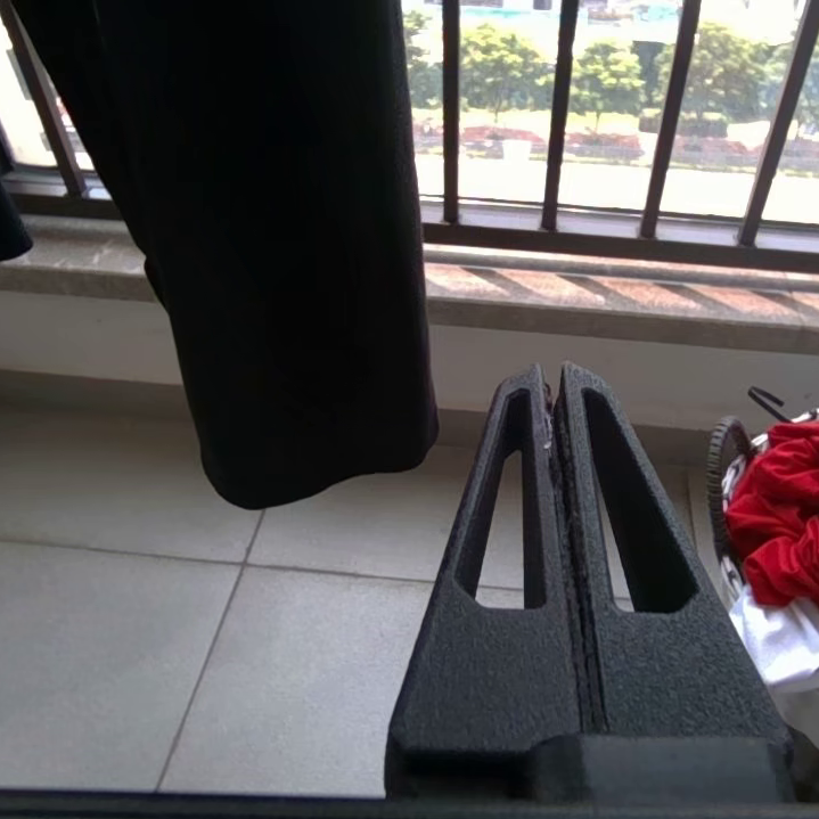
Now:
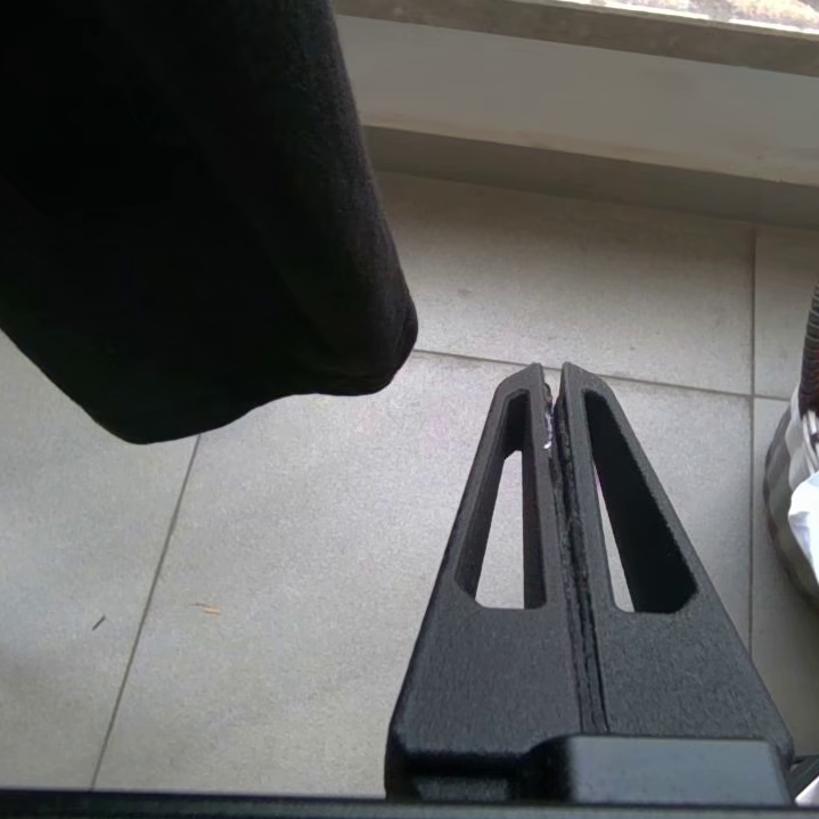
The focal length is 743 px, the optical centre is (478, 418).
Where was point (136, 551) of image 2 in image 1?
[135, 772]
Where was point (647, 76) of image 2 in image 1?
[580, 353]
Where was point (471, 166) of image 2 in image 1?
[447, 431]
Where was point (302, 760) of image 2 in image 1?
out of view
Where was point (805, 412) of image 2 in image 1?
[722, 559]
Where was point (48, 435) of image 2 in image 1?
[64, 665]
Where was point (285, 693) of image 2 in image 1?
out of view
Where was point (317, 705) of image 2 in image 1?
out of view
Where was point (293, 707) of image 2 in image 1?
out of view
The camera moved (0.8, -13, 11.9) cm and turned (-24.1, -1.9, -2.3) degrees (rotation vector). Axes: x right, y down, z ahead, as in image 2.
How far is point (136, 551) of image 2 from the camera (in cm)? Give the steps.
In image 1: (135, 772)
Lens distortion: small
Without the rotation = (135, 772) rotated by (24.1, 1.9, 2.3) degrees = (188, 422)
Shift in y = 422 - 551 = -129 px
Pixels from centre = 422 - 418 = 4 px
Depth = (focal length · move down - pixels from centre · move ahead) / shift = (743 · (-13) - 4 · 11.9) / (-129) = (-9659 - 47.6) / (-129) = -9706.6 / (-129) = 75.2 cm
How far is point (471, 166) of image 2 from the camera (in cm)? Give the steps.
In image 1: (447, 431)
Lens distortion: small
Without the rotation = (447, 431) rotated by (24.1, 1.9, 2.3) degrees = (477, 100)
Shift in y = 100 - 166 = -66 px
Pixels from centre = 100 - 418 = -318 px
Depth = (focal length · move down - pixels from centre · move ahead) / shift = (743 · (-13) - (-318) · 11.9) / (-66) = (-9659 - (-3784.2)) / (-66) = -5874.8 / (-66) = 89.0 cm
